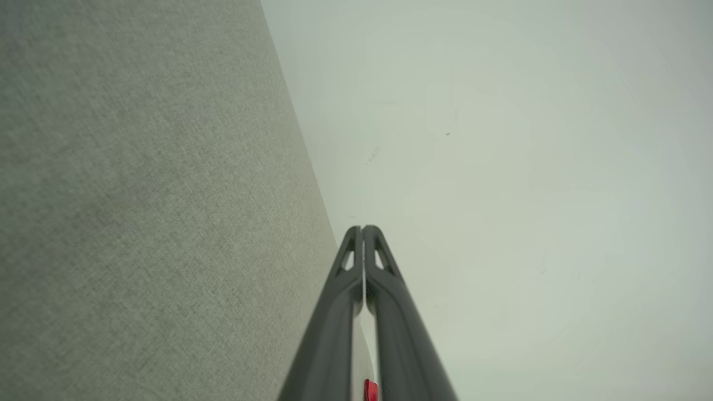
Which of pixel [256, 267] and pixel [98, 104] is at the greater distance from the camera? Answer: pixel [256, 267]
Which sits in front relative to the camera, pixel [109, 218] or pixel [337, 19]? Answer: pixel [109, 218]
Depth of pixel [268, 114] from the viewer? Answer: 26.5 centimeters
What's the spatial distance between pixel [123, 116] and pixel [196, 248]? Answer: 7.7 centimeters
What's the distance to pixel [196, 248] from the camera position? Answer: 15.8 centimeters
Depth reading at pixel [123, 116]? Answer: 12.5 centimeters
Calculate the distance from pixel [98, 104] to pixel [268, 114]. Answer: 15.7 centimeters
What is the Euclidean distance between pixel [109, 218] and pixel [337, 19]? Answer: 47.7 centimeters
